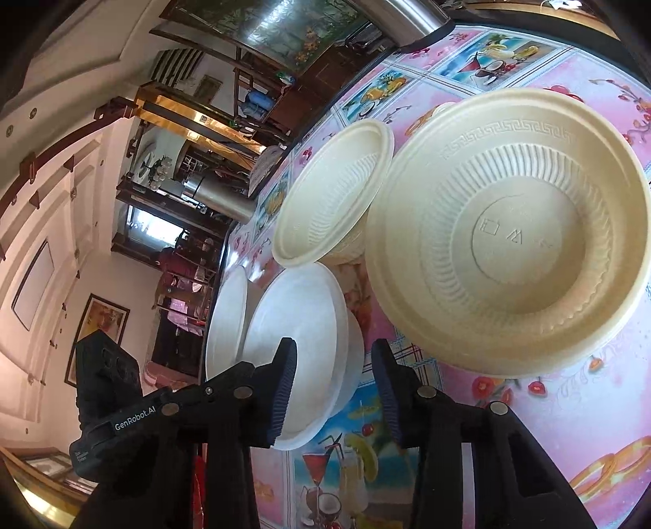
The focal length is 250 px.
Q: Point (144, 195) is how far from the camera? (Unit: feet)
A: ~10.5 feet
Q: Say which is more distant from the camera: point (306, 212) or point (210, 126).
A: Point (210, 126)
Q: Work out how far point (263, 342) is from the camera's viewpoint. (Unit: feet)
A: ~0.7 feet
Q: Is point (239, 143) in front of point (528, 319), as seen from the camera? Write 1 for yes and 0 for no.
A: 0
